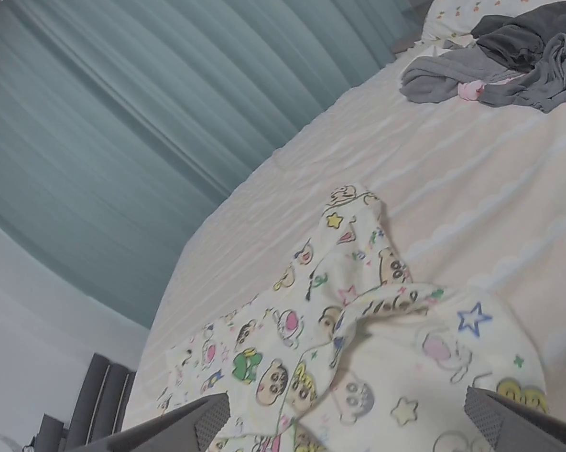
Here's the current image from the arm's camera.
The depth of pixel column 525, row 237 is 6 in.
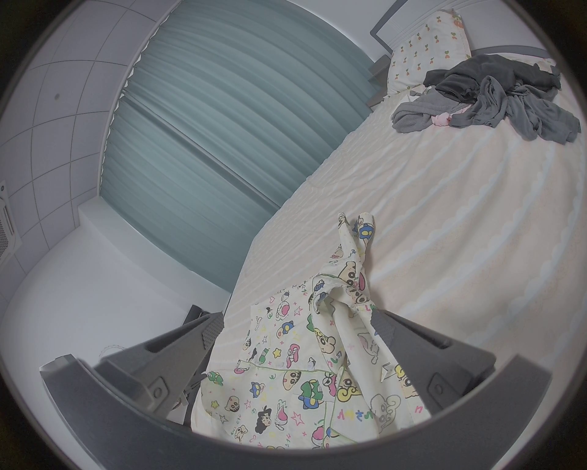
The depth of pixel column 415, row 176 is 11 in.
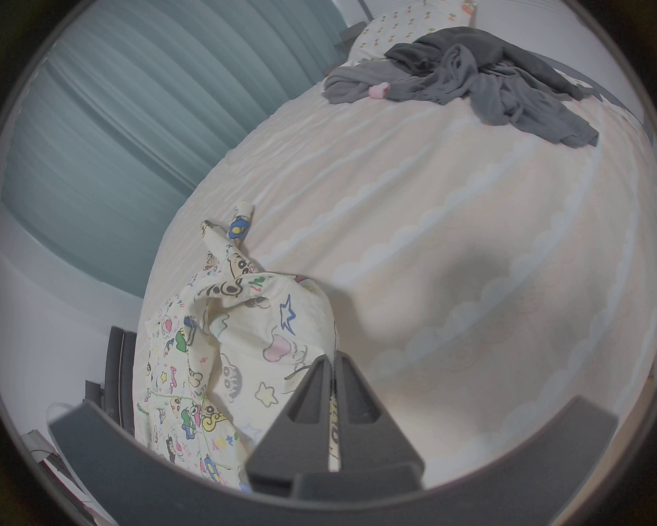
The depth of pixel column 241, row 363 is 6 in.
